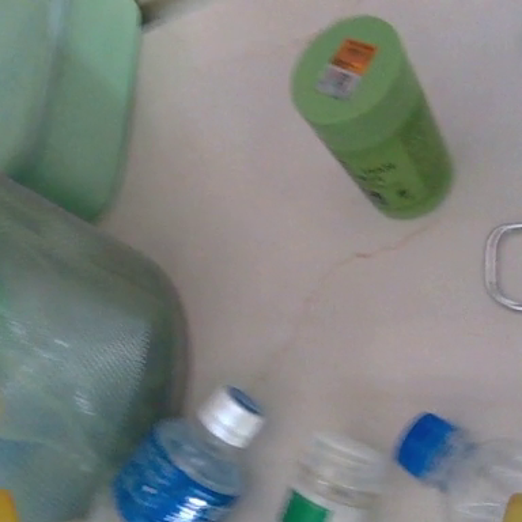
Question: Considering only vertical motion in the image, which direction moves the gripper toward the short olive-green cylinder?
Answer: up

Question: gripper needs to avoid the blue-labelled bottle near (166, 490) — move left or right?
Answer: right

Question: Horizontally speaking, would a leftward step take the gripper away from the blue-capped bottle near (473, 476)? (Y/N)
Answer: Y.

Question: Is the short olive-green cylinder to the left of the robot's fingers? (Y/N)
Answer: N.

